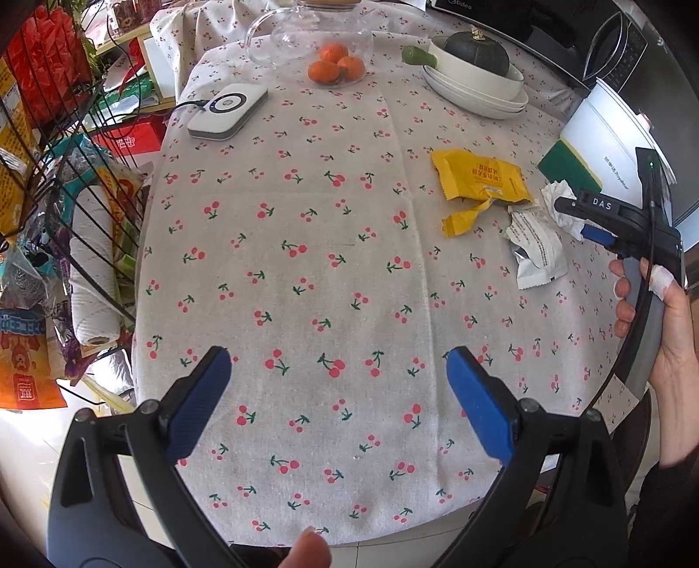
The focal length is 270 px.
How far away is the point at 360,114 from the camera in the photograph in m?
0.260

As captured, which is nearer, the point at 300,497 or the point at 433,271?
the point at 300,497

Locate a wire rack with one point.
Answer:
(65,197)

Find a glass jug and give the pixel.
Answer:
(306, 30)

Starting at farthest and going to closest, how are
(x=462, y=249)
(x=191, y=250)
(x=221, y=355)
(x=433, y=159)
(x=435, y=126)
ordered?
1. (x=435, y=126)
2. (x=433, y=159)
3. (x=462, y=249)
4. (x=191, y=250)
5. (x=221, y=355)

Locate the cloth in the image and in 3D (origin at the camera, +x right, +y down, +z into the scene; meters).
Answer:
(306, 284), at (-0.022, 0.006, 0.184)

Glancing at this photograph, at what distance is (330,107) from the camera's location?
0.260 m

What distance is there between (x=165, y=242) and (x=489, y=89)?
0.405m

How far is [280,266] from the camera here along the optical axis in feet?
0.615

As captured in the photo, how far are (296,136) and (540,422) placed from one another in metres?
0.276

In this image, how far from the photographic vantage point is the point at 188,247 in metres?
0.183

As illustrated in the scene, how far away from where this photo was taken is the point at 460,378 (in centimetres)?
9.4

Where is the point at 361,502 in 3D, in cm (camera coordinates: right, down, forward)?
(1.6, 15.0, 13.0)

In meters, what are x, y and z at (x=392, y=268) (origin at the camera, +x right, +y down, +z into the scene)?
(0.041, -0.005, 0.196)

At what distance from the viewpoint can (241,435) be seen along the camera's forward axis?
141mm

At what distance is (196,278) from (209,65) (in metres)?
0.348

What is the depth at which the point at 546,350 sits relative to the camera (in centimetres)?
18.5

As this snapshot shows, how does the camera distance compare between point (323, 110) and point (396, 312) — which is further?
point (323, 110)

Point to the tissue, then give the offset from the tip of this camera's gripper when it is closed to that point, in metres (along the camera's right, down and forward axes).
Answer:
[551,192], offset (0.261, -0.136, 0.109)

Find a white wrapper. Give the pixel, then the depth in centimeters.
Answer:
[537, 249], 19.7 centimeters

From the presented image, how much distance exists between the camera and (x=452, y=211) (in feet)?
0.736

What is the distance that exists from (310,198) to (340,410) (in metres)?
0.160
